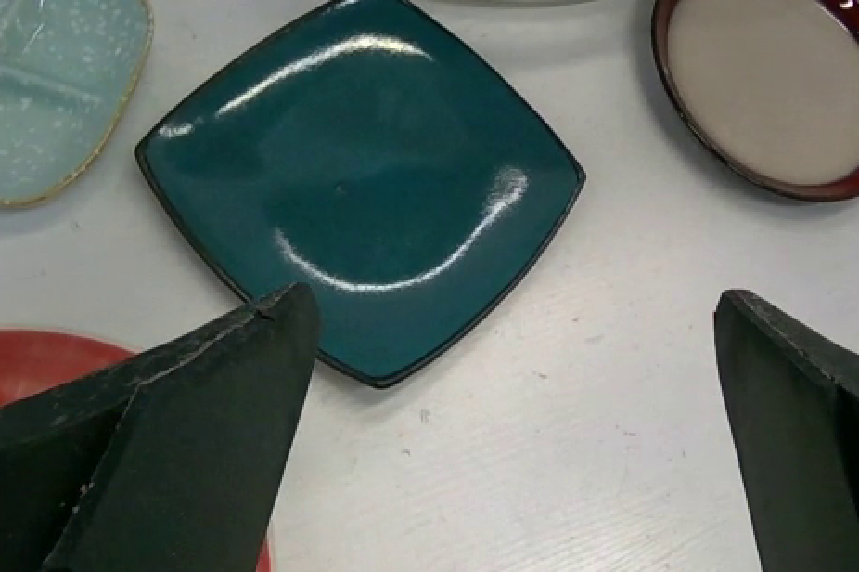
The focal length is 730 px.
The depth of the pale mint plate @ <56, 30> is 36.1 cm.
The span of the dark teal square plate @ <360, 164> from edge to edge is 18.5 cm.
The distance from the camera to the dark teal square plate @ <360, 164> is 38.0 cm.
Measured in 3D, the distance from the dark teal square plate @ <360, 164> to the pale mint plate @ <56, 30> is 16.4 cm.
